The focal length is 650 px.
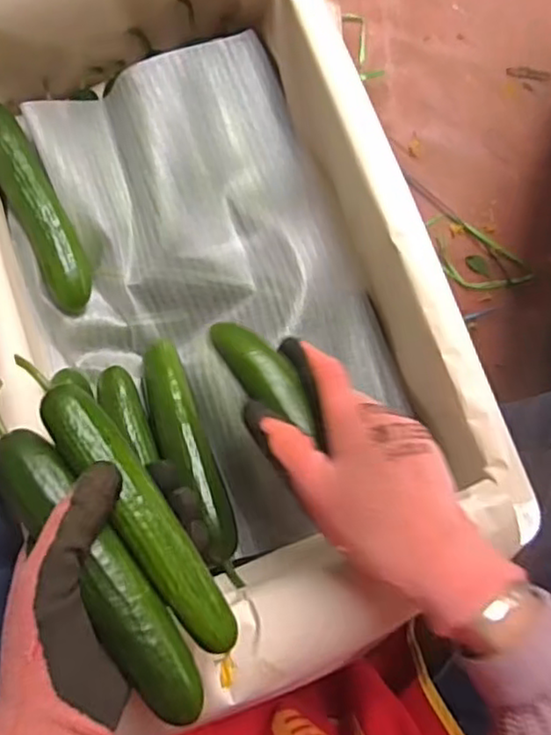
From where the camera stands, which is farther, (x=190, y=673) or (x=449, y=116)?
(x=449, y=116)

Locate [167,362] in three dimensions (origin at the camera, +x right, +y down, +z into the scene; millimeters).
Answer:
(-83, -6, 468)

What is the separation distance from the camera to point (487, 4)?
98.0 cm

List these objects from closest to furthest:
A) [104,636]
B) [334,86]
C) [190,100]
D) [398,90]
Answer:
[104,636] → [334,86] → [190,100] → [398,90]

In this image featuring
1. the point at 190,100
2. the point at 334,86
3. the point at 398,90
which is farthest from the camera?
the point at 398,90

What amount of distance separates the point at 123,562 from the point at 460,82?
2.906ft

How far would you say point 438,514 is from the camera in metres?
0.34

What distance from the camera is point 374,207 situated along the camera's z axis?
0.44 meters

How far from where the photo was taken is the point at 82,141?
0.47 meters

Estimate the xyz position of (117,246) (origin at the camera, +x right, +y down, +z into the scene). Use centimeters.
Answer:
(-12.3, -9.3, 47.2)

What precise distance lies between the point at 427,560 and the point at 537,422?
251 mm

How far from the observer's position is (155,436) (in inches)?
17.76

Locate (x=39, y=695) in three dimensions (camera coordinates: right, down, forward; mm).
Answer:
(-108, 144, 289)

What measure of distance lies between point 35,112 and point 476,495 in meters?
0.40

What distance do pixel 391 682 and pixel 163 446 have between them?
27.5cm

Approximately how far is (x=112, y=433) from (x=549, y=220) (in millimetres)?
812

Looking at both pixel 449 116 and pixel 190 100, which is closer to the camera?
pixel 190 100

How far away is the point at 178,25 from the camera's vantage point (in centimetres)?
50.1

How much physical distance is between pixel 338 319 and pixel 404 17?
2.268 feet

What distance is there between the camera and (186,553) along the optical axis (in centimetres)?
33.6

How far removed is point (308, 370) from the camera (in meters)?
0.39

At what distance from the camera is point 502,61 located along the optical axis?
0.98 meters

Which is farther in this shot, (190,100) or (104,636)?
(190,100)
